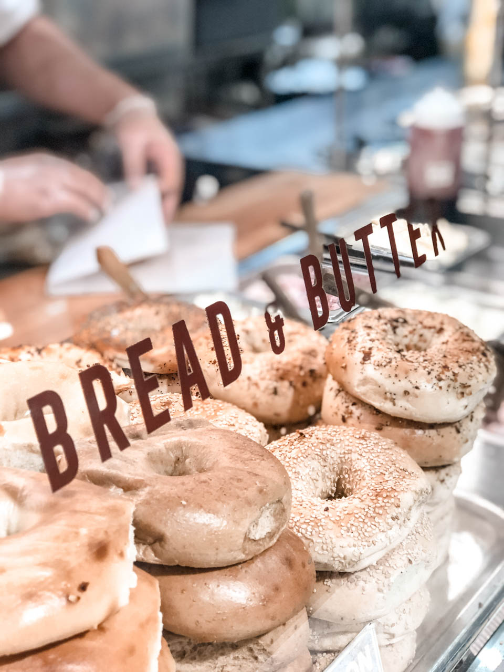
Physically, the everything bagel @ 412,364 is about 4.9 inches in length.
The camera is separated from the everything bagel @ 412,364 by 30.4 inches.
